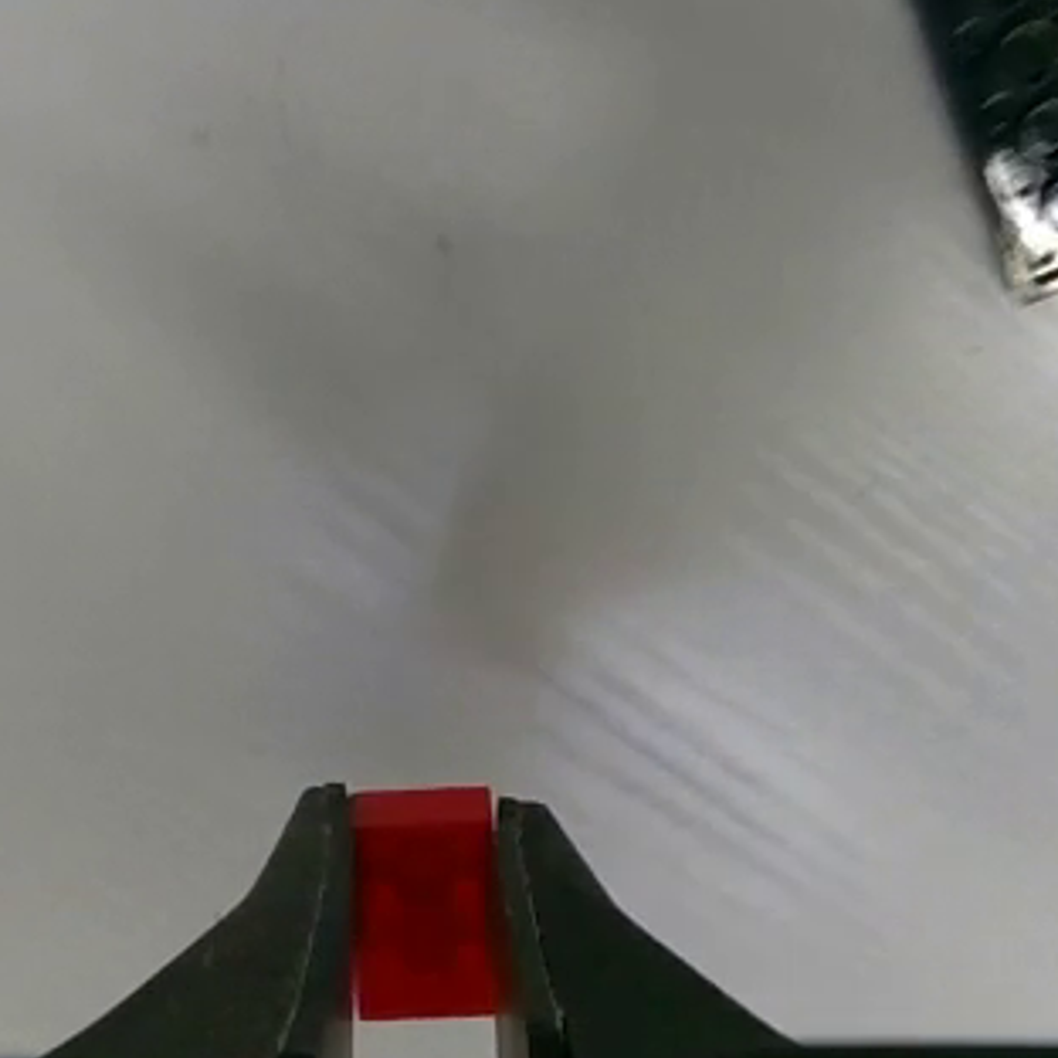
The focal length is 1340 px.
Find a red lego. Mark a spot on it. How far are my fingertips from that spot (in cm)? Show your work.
Where the fingertips would meet: at (430, 824), depth: about 14.9 cm
Red lego: at (425, 913), depth: about 14.4 cm
Forward = object depth - fingertip depth = 14.4 - 14.9 = -0.5 cm
Right of the fingertips: about 0.0 cm
Down from the fingertips: about 0.9 cm
Total distance = sqrt(forward^2 + right^2 + down^2) = sqrt((-0.5)^2 + 0.0^2 + 0.9^2) = 1.0 cm
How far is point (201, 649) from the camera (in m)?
0.184
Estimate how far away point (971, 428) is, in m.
0.152
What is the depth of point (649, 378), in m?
0.156
